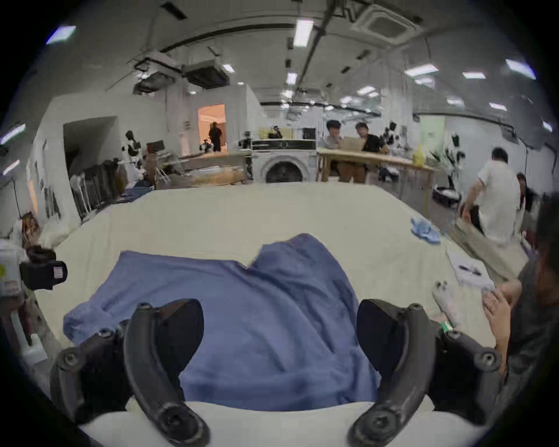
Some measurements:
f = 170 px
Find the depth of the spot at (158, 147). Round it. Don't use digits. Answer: Four hundred five centimetres.
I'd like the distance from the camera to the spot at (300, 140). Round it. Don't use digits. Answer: One hundred thirty-two centimetres.
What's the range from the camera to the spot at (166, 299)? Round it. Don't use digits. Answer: Twenty-seven centimetres.
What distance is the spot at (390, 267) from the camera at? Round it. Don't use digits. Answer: Thirty-six centimetres.
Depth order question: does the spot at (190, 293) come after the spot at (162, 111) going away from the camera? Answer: No.
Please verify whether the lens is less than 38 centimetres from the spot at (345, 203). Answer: No.
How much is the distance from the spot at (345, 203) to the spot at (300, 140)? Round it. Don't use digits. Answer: Eighty-seven centimetres.
